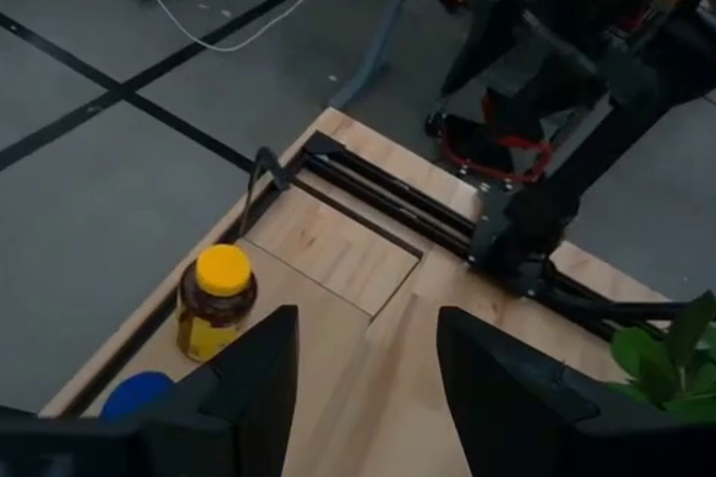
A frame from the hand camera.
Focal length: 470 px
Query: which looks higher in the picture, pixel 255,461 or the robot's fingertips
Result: the robot's fingertips
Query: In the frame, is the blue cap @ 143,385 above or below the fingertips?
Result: below
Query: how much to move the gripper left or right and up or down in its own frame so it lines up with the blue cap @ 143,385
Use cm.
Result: left 16.2 cm, then down 17.5 cm
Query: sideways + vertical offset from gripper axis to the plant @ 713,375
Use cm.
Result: right 18.5 cm, then down 8.7 cm
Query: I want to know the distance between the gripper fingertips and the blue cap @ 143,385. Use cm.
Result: 32.3 cm
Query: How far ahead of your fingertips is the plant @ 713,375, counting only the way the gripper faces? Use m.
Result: 0.108 m
